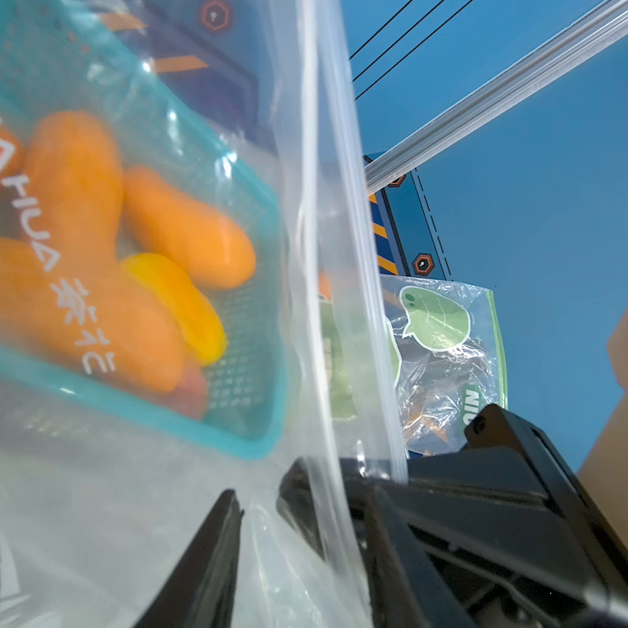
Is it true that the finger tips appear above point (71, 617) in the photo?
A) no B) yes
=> B) yes
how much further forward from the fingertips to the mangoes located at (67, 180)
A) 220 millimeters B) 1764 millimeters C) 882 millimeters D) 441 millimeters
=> A) 220 millimeters
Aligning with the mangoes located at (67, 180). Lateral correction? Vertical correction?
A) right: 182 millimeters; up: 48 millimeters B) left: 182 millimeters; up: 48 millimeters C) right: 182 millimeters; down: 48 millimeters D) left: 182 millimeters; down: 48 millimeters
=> B) left: 182 millimeters; up: 48 millimeters
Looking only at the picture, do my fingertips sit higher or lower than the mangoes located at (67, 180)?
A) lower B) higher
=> A) lower
